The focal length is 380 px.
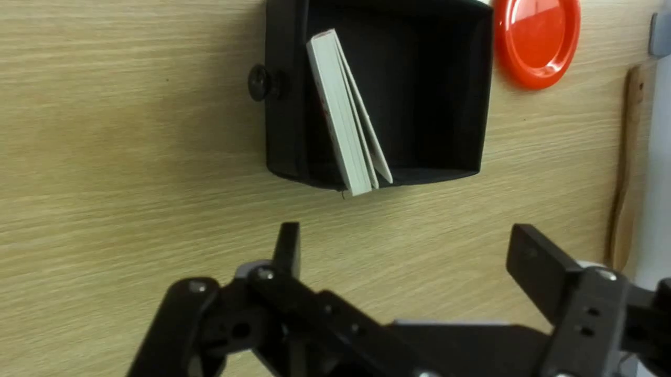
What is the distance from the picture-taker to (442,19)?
32.1 centimetres

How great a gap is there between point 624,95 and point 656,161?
0.129 m

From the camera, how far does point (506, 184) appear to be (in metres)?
0.445

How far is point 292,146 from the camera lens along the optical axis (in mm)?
253

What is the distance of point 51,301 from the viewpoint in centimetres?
24.6

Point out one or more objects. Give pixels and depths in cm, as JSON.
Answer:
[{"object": "box", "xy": [286, 136], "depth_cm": 26.0}]

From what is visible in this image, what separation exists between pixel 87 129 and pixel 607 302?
273 millimetres

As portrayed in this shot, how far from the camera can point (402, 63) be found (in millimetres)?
337

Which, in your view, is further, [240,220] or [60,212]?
[240,220]

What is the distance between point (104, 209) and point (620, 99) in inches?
24.81

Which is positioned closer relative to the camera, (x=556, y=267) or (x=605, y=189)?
(x=556, y=267)

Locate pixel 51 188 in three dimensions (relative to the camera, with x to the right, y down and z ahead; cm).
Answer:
(-17.4, -0.1, 23.6)

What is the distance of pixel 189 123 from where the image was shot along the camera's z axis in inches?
10.57

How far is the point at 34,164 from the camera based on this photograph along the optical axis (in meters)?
0.230

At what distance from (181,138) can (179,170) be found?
22 mm

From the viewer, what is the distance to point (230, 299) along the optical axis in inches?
4.39

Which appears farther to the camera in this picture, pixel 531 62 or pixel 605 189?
pixel 605 189

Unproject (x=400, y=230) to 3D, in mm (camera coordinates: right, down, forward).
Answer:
(64, 39, 379)
